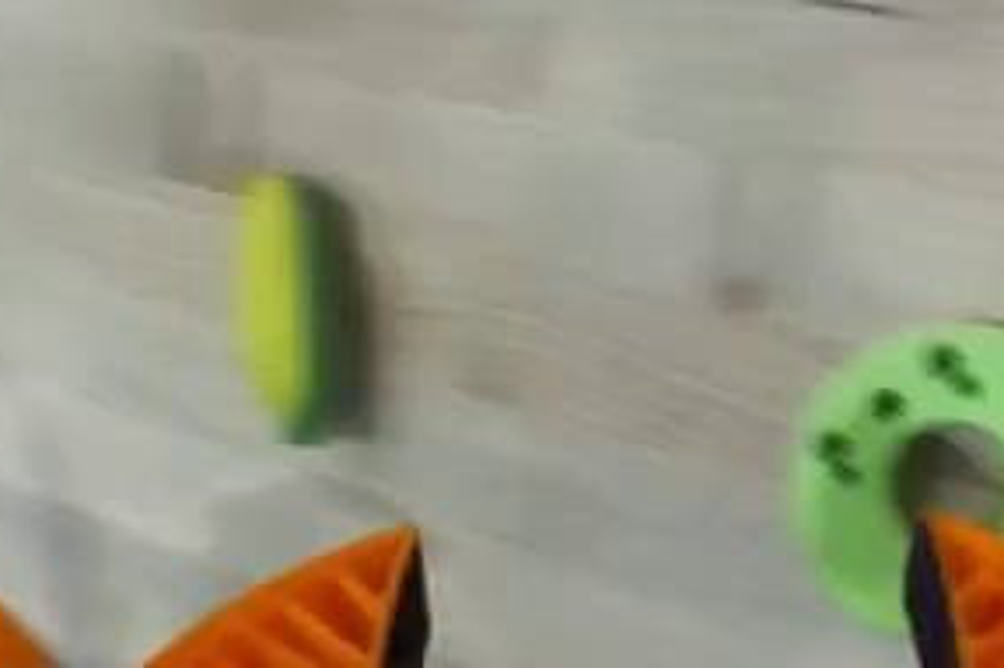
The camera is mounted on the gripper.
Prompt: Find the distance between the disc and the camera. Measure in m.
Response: 0.355 m

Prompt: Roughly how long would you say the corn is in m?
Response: 0.088 m

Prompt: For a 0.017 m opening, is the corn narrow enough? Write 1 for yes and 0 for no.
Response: 0

